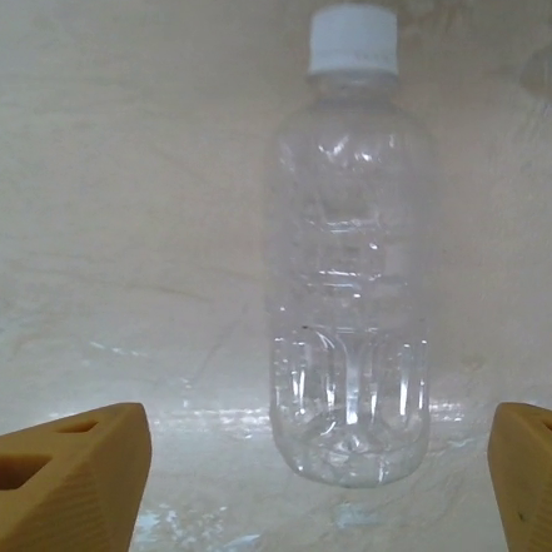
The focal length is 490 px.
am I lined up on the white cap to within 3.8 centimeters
No.

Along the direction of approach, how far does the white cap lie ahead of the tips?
10.9 centimeters.

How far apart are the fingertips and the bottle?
9.4 centimeters.

